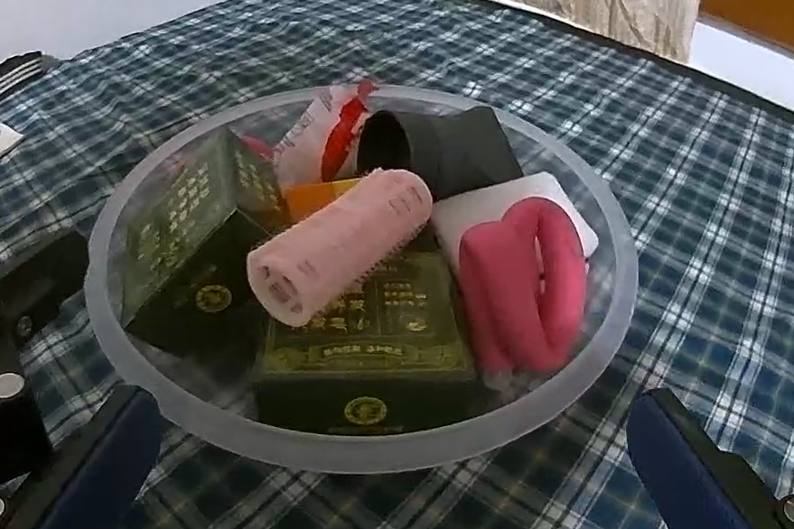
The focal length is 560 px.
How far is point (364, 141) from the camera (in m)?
0.242
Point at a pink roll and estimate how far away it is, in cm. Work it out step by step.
Pixel: (340, 244)
Edge pixels: (319, 210), (366, 278)
Apparent span = sqrt((366 - 319)^2 + (278 - 210)^2) = 83 px
True span ≈ 2.6 cm
Distance from the camera = focal length * true span / apparent span = 560 * 2.6 / 83 = 17.5 cm
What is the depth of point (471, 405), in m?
0.164
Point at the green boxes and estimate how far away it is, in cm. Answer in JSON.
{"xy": [368, 348], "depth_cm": 16.3}
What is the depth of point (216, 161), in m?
0.197
